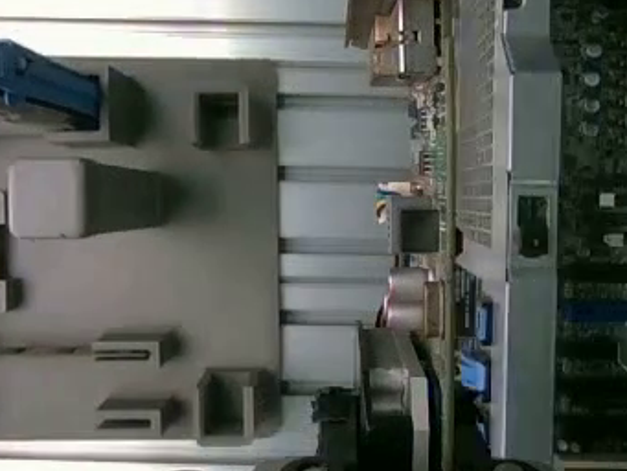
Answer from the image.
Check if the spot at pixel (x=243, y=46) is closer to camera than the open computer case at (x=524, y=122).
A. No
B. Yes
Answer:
A
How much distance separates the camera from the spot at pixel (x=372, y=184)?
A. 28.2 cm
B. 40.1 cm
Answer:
B
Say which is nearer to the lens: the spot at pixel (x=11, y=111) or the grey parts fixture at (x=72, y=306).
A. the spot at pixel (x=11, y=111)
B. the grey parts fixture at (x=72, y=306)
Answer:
A
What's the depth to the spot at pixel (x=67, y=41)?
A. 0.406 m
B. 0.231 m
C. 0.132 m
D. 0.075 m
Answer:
A
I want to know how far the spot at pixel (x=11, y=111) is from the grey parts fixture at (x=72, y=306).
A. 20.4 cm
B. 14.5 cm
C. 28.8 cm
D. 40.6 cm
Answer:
B
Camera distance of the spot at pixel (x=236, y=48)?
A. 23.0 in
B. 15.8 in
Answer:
B
